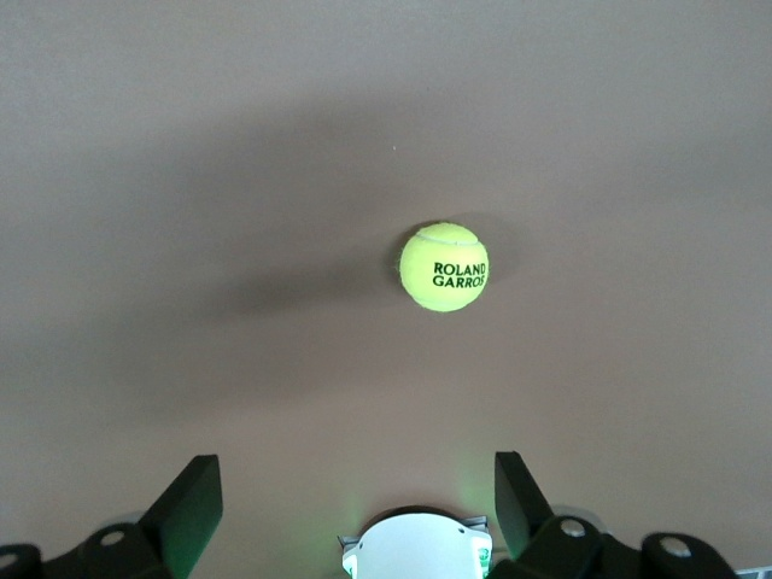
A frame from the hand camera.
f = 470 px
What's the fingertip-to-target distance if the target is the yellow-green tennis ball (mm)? 192
